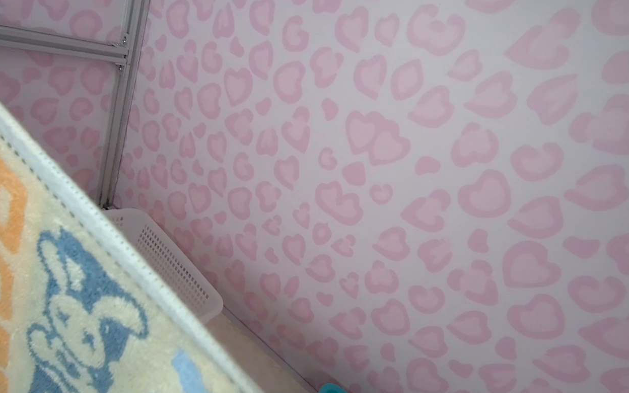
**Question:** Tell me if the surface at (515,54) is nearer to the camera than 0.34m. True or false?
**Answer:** False

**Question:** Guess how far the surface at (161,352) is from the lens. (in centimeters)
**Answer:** 9cm

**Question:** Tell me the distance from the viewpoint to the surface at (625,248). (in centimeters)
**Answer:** 53cm

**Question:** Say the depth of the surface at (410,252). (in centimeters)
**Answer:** 64cm

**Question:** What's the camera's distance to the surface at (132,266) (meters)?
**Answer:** 0.09m

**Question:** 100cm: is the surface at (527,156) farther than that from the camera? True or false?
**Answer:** False

